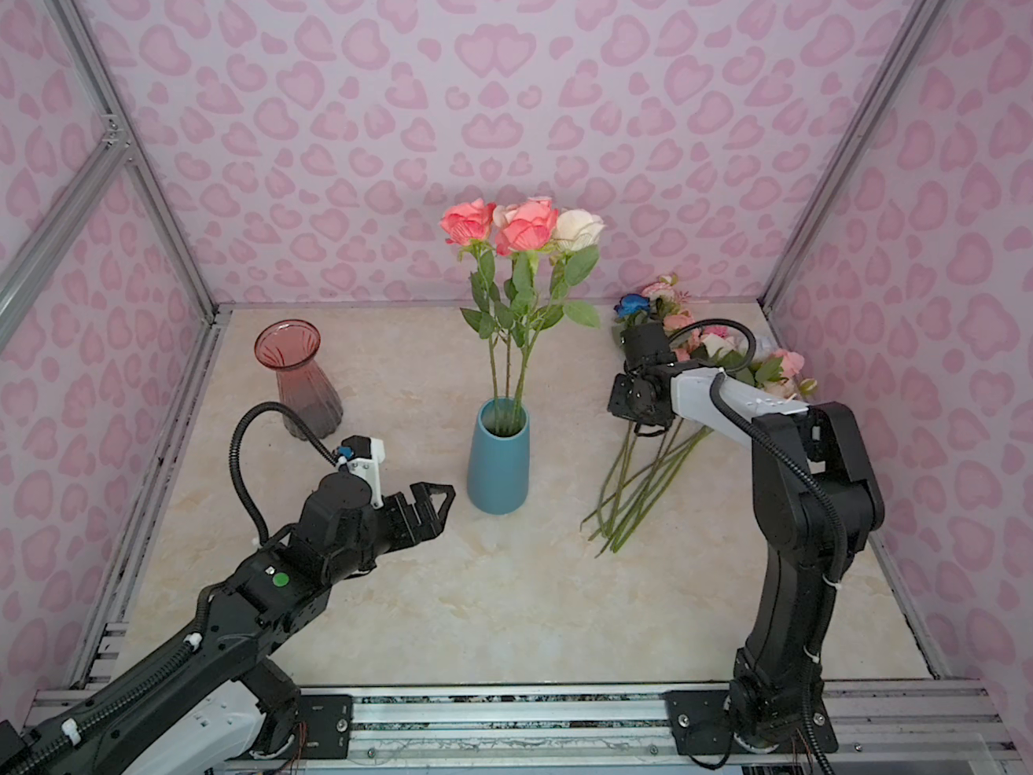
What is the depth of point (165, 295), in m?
1.125
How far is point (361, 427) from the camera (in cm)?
103.8
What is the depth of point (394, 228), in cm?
113.1
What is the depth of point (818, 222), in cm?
107.6
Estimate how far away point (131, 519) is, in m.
0.992
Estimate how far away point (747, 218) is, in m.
1.110
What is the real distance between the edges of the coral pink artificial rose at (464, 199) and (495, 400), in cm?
27.0
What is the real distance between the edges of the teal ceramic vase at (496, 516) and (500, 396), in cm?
23.0
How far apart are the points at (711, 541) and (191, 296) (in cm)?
106.6
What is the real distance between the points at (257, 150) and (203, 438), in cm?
51.2
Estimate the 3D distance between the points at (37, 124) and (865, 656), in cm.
133.9
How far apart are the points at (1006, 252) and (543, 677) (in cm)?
80.7
